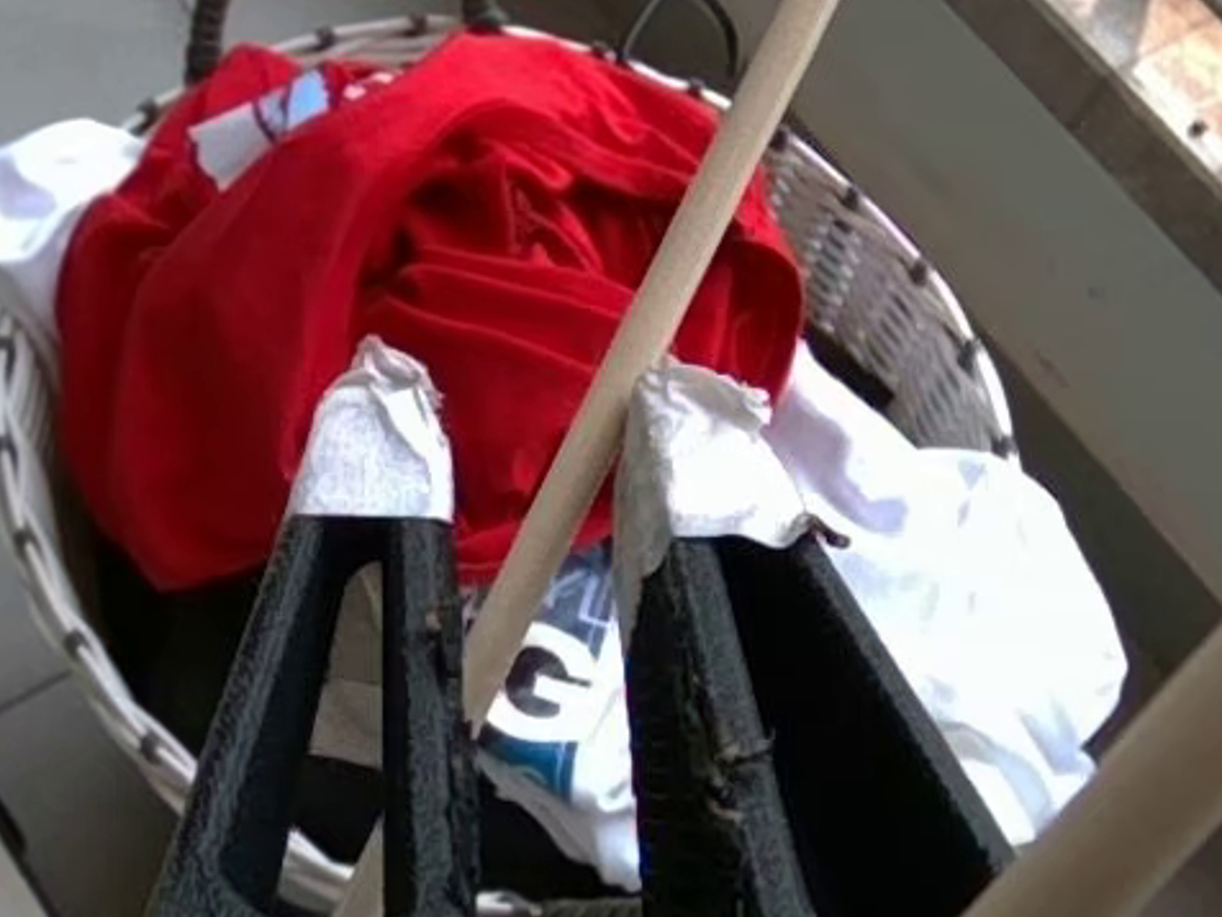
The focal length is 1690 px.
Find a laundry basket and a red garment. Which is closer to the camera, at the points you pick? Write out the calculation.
Laundry basket: at (892, 335), depth ≈ 64.6 cm
Red garment: at (447, 219), depth ≈ 53.9 cm
Depths: 53.9 < 64.6
Answer: red garment
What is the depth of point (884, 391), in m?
0.66
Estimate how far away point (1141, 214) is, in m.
0.80
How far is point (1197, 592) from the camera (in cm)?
89.8
